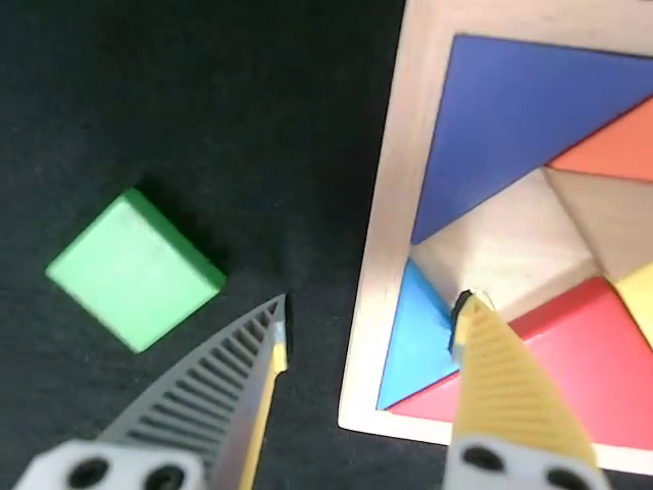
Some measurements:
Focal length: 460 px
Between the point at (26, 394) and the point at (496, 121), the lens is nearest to the point at (496, 121).
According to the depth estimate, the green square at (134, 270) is 12.5 cm from the camera.
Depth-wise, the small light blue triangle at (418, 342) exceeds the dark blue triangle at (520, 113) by 2.5 cm.
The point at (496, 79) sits 10.1 cm from the camera.
